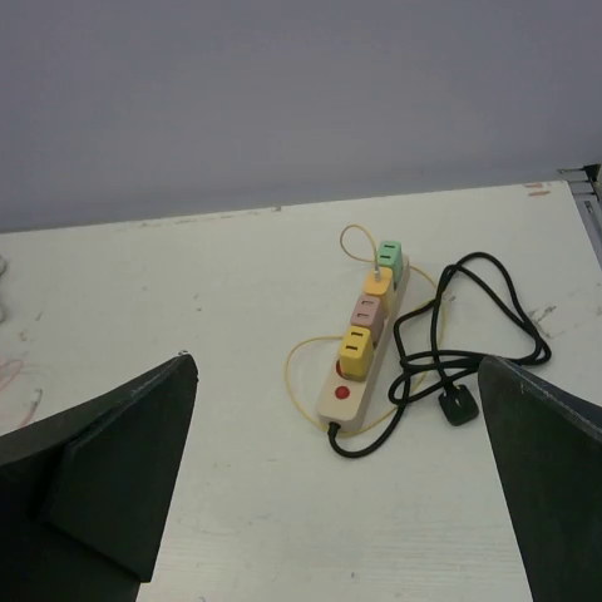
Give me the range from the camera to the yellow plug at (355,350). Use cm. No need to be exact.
~51 centimetres
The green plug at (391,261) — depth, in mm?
~578 millimetres
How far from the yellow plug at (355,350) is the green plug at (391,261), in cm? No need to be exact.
~13 centimetres
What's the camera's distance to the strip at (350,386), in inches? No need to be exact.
~21 inches
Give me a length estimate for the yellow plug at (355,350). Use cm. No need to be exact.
~6 centimetres
